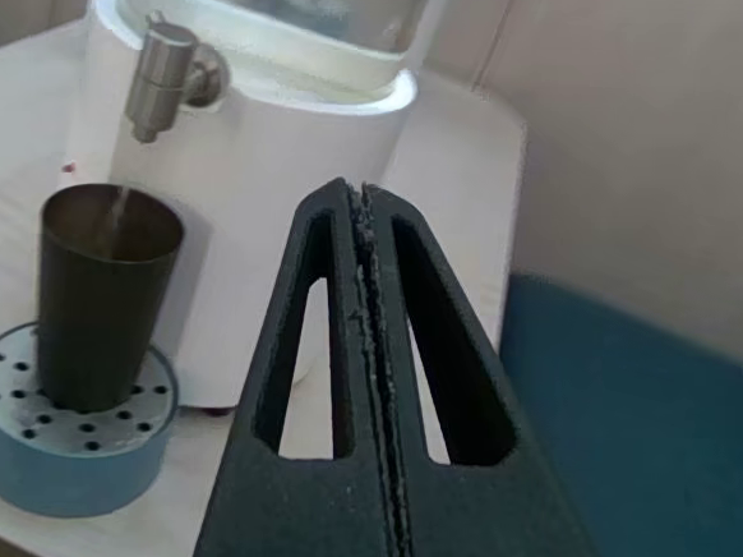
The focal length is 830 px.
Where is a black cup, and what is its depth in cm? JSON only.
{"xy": [102, 305], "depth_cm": 42.9}
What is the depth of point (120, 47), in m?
0.460
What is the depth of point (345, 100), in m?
0.465
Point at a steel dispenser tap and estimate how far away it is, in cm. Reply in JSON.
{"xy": [166, 76], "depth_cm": 39.6}
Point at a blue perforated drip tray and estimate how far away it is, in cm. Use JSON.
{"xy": [70, 442], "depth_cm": 45.0}
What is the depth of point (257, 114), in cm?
44.7
